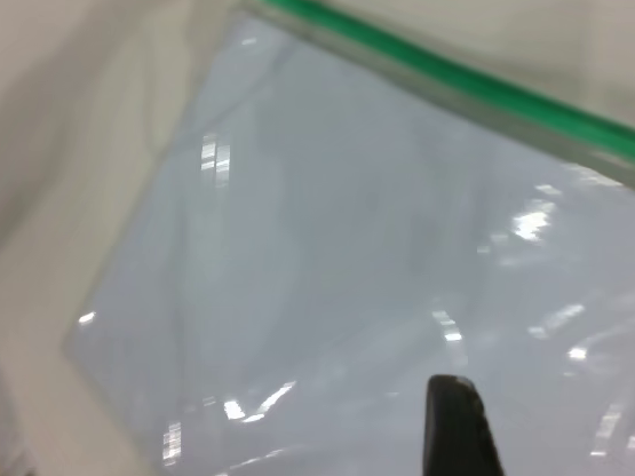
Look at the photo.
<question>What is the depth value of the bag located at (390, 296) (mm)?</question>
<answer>277</answer>
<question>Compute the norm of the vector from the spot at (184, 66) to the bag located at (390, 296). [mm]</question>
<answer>187</answer>
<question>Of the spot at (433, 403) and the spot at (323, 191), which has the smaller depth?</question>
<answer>spot at (433, 403)</answer>
